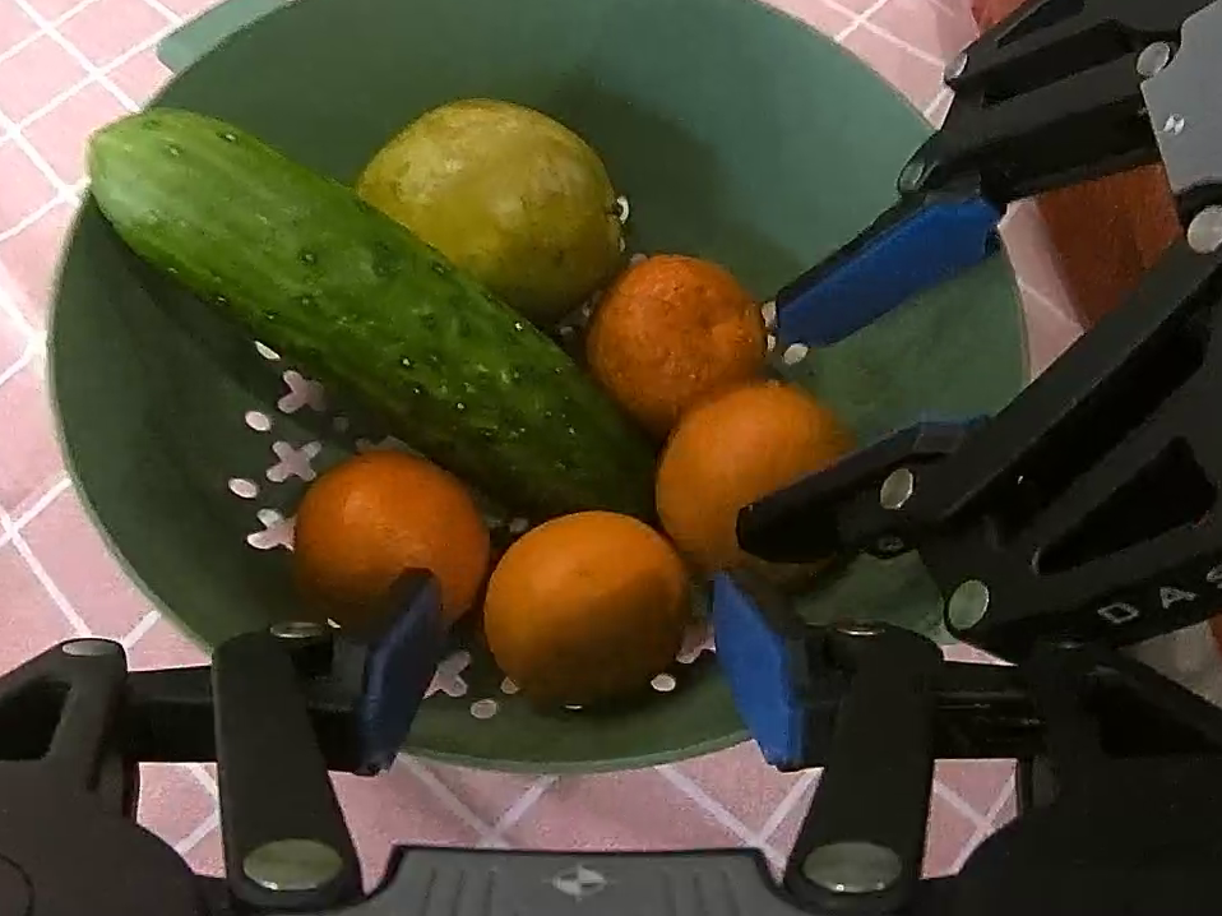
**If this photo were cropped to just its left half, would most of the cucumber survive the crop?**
yes

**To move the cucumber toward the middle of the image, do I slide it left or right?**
right

